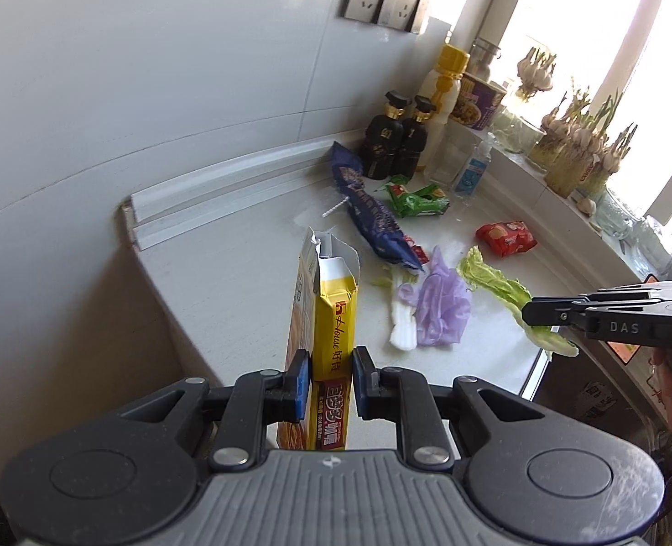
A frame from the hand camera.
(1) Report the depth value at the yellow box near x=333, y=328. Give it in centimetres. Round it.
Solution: Its depth is about 12 centimetres.
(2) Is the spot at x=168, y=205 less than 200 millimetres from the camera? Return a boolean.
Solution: False
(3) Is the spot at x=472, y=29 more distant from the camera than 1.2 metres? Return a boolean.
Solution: False
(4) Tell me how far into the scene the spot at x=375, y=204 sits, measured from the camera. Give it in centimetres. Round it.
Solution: The depth is 45 centimetres.
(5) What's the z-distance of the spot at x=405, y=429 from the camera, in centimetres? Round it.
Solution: Approximately 7 centimetres.
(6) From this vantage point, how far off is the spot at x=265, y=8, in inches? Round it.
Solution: Looks like 11 inches.
